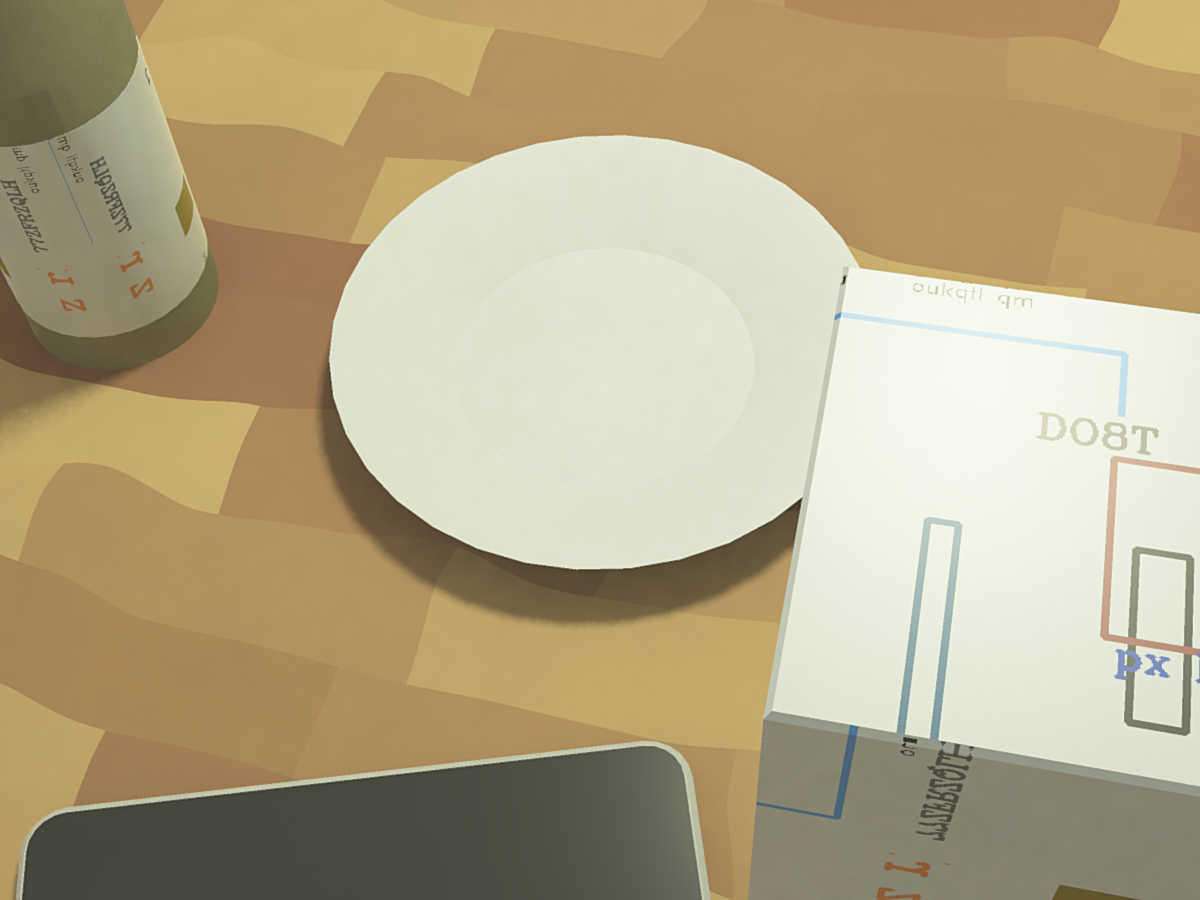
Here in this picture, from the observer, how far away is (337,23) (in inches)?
22.10

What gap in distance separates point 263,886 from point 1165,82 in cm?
36.2

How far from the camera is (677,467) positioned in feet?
1.480

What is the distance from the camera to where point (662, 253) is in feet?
1.617

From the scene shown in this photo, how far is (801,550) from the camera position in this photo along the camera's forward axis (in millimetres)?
191

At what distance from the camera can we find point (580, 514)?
436mm

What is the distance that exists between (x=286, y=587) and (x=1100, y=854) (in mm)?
285

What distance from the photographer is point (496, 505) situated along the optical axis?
1.433 feet

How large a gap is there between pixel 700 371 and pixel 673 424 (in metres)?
0.019

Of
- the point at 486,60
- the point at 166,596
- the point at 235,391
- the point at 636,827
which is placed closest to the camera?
the point at 636,827

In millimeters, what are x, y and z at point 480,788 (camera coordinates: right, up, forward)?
(-28, -79, 397)

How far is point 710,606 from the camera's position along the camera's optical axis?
431mm

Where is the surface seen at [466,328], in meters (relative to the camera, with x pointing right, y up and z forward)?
(-0.038, 0.034, 0.481)

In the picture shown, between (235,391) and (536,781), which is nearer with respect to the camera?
(536,781)

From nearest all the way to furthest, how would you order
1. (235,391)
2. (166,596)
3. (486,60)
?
(166,596), (235,391), (486,60)

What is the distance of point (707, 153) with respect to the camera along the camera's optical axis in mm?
497

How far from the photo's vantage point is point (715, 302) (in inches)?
18.99

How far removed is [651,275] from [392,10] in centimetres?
14.8

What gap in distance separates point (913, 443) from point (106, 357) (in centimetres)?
33.1

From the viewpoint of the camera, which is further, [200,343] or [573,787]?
[200,343]

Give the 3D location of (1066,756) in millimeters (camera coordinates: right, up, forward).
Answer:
(48, -32, 176)

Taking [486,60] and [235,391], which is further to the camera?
[486,60]

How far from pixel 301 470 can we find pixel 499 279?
0.266 feet
